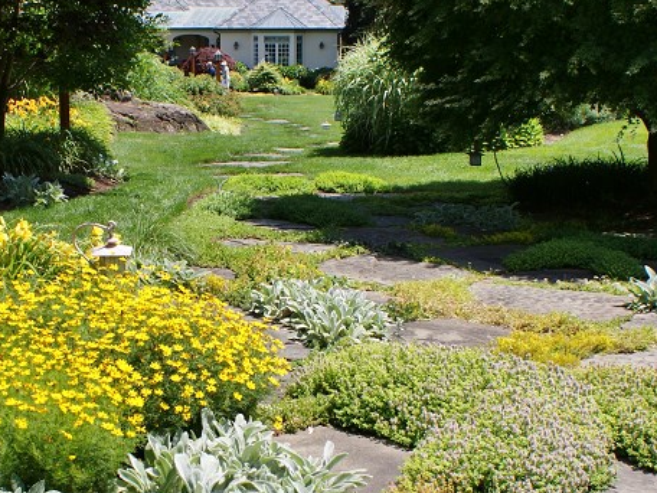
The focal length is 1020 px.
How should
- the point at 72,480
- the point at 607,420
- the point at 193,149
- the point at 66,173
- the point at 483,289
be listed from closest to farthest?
the point at 72,480 → the point at 607,420 → the point at 483,289 → the point at 66,173 → the point at 193,149

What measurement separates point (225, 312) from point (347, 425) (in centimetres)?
86

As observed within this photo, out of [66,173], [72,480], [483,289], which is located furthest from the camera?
[66,173]

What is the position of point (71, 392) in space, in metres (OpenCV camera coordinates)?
(-0.98, 0.56, 3.80)

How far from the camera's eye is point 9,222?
878 centimetres

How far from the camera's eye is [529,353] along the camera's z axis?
5856 millimetres

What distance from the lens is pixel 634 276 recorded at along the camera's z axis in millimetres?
8008

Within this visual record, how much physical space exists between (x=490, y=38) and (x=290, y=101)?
2736 centimetres

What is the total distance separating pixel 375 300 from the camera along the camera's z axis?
23.2ft

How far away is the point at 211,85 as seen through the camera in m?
28.3

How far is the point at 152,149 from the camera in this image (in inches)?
707

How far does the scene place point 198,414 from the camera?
14.8ft

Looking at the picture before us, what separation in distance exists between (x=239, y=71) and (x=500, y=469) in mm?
43651

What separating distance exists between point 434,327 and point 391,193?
649cm

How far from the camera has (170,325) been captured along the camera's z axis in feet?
15.0

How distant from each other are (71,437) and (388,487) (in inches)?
51.3

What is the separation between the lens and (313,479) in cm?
382

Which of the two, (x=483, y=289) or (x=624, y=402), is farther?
(x=483, y=289)

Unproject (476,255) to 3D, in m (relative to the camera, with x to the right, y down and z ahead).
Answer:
(1.26, 0.09, 8.94)

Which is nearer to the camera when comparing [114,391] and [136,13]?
[114,391]

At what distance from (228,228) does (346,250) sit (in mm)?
1311

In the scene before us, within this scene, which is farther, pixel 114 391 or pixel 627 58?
pixel 627 58

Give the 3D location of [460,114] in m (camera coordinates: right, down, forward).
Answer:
(1.35, -1.35, 10.82)
